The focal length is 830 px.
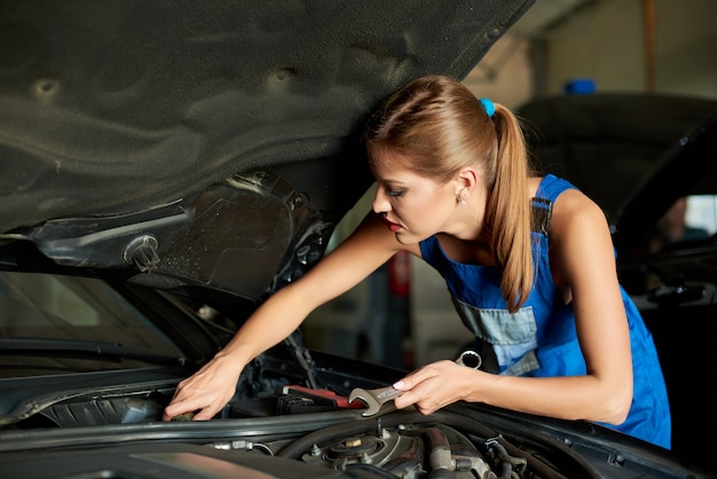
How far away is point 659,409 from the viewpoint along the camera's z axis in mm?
1787

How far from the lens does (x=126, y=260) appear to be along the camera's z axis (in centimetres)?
146

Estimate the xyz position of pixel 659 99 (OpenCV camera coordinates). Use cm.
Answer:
(156, -73, 430)

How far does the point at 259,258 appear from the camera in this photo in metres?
1.72

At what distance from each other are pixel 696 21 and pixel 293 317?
16.8ft

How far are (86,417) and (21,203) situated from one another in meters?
0.42

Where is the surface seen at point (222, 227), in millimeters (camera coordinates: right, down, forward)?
(-261, -23, 1593)

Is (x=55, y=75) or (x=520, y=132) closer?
(x=55, y=75)

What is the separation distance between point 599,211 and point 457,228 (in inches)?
11.0

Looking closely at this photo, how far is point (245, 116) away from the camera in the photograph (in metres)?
1.41

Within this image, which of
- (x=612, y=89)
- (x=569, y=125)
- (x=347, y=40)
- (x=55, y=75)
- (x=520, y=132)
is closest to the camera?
(x=55, y=75)

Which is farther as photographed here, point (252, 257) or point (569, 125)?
point (569, 125)

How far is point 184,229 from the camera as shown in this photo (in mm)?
1521

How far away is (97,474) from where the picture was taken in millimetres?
1079

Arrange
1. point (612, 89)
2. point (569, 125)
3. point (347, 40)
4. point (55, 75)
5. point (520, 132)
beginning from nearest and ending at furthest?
point (55, 75) < point (347, 40) < point (520, 132) < point (569, 125) < point (612, 89)

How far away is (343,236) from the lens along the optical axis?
216cm

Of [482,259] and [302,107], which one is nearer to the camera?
[302,107]

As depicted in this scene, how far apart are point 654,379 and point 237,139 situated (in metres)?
1.05

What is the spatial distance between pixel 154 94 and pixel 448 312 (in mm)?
3716

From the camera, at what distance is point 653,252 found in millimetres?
2881

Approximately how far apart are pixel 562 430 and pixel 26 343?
3.47 ft

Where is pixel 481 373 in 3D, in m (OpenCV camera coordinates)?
(0.21, 0.23, 1.43)

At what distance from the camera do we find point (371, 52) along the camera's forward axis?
1.44 m
